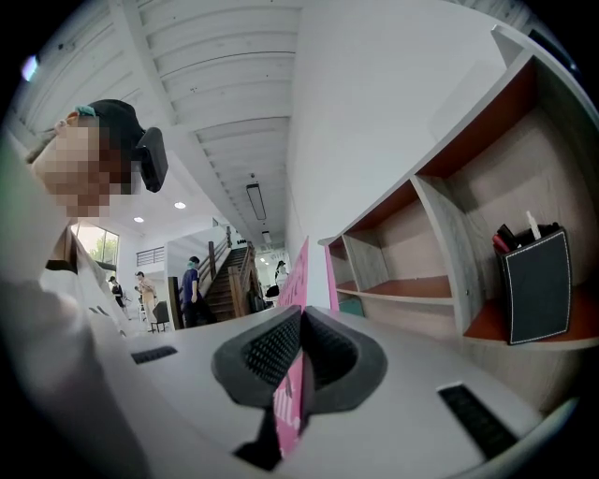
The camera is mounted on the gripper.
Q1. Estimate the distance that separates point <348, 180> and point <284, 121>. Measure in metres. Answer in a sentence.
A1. The real-world distance between point <348, 180> and point <284, 121> is approximately 1.49m.

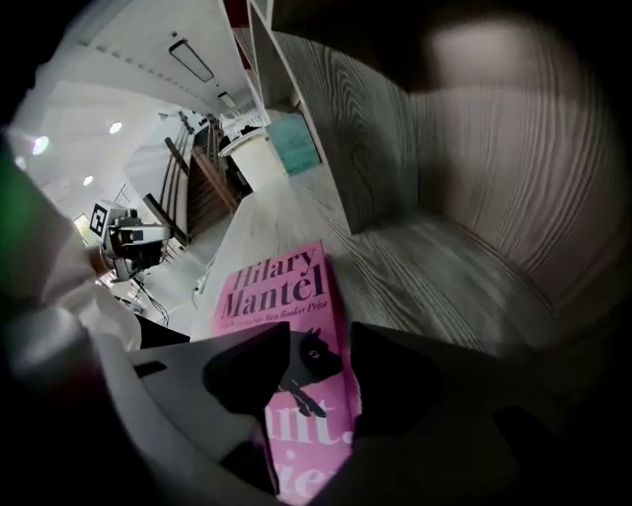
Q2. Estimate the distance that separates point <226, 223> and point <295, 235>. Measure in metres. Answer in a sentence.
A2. The real-world distance between point <226, 223> and point <295, 235> is approximately 2.42m.

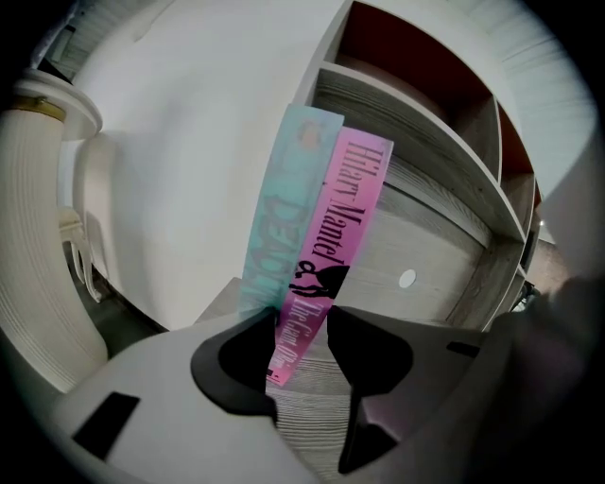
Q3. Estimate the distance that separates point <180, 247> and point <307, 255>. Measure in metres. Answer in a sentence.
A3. The real-world distance between point <180, 247> and point <307, 255> is approximately 0.34m.

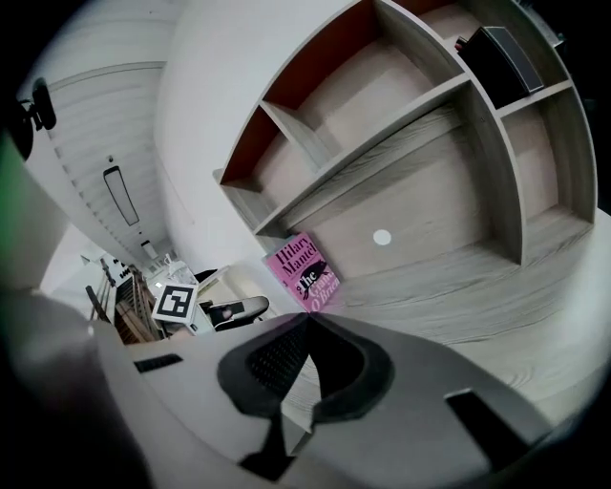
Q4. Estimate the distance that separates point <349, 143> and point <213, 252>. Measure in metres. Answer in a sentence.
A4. The real-world distance between point <349, 143> and point <213, 252> is approximately 1.42m.

